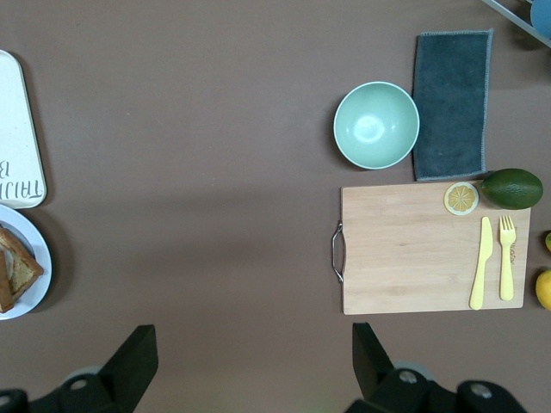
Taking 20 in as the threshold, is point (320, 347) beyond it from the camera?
Yes.
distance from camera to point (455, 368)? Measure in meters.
0.635
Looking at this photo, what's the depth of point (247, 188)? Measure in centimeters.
58.7
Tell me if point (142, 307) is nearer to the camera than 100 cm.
Yes.
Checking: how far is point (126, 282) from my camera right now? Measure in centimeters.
62.0
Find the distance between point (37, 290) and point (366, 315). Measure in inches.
23.5
